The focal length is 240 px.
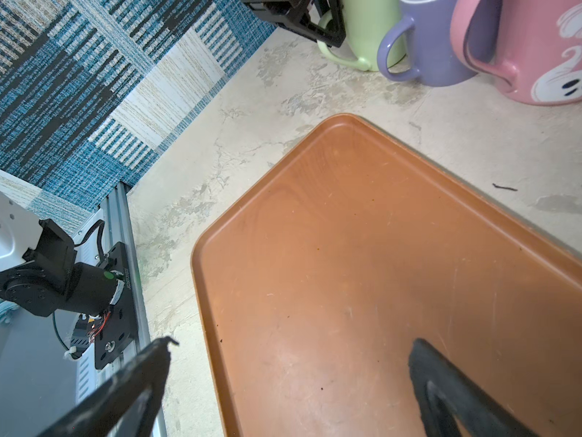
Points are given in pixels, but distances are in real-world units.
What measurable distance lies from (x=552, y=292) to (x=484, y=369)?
0.201 ft

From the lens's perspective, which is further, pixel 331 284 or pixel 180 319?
pixel 180 319

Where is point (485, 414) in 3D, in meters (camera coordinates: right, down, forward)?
(0.048, 0.045, 0.062)

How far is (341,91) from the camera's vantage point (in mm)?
340

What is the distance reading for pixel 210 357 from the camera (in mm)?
243

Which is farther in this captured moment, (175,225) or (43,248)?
(175,225)

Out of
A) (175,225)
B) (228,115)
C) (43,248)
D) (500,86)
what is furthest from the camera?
(228,115)

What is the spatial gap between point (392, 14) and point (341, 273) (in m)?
0.26

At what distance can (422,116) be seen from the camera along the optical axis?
0.847ft

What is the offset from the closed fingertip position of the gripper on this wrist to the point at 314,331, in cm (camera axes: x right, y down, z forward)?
(2.2, 4.2, 12.0)

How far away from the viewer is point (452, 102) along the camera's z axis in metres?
0.25

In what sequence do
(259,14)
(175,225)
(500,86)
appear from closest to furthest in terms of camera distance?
(500,86) < (259,14) < (175,225)

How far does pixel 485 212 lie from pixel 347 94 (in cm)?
22.3

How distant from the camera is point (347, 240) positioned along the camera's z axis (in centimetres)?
23.6

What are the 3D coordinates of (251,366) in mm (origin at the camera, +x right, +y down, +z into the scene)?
(-36, 128, 228)

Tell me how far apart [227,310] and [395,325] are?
17.2 cm

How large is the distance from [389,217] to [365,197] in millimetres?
33

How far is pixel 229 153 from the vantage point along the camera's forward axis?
41.3cm

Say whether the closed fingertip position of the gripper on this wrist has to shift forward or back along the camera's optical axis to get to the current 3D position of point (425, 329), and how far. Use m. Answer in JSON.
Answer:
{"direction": "forward", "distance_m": 0.082}

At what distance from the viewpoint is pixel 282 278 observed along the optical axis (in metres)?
0.25

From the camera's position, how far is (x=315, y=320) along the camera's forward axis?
0.713ft

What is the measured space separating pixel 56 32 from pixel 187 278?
1.589 feet

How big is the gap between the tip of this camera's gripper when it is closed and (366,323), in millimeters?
122

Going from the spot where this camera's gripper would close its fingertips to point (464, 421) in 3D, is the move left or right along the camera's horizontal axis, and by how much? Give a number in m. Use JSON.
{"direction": "right", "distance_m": 0.048}

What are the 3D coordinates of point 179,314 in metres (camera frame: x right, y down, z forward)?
(-0.139, 0.112, 0.308)

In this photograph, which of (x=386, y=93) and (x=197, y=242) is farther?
(x=197, y=242)

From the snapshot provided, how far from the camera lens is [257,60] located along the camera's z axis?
0.52 meters
